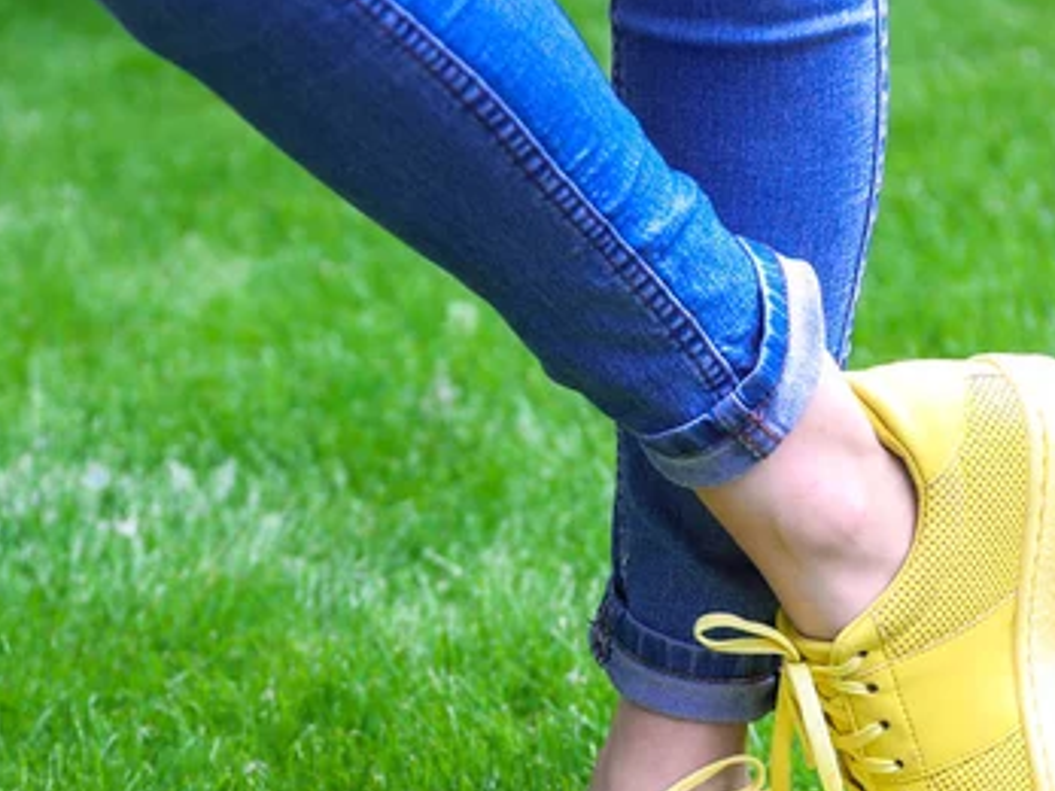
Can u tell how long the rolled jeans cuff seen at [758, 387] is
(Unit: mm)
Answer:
~94 millimeters
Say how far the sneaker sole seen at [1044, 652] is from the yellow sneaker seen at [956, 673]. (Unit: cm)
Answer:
~4.5 centimeters
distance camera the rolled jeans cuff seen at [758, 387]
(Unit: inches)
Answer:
~43.9 inches
